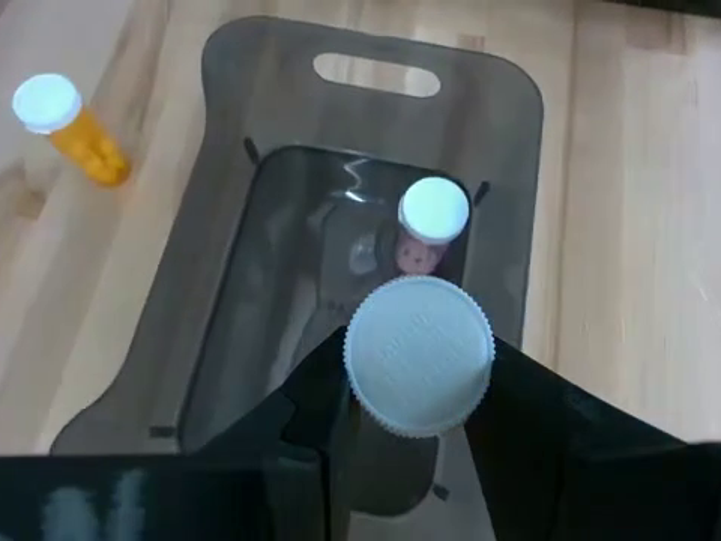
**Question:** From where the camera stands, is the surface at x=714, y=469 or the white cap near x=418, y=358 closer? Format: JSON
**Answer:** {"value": "surface at x=714, y=469"}

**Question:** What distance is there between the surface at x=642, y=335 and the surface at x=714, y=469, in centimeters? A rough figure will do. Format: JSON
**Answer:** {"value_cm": 23}

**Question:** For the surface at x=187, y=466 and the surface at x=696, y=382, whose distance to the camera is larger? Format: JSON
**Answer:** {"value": "surface at x=696, y=382"}

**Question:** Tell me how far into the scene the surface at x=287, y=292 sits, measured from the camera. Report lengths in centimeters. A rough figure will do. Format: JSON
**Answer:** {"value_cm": 25}

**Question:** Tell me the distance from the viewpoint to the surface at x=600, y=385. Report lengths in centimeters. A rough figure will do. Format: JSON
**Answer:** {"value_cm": 23}

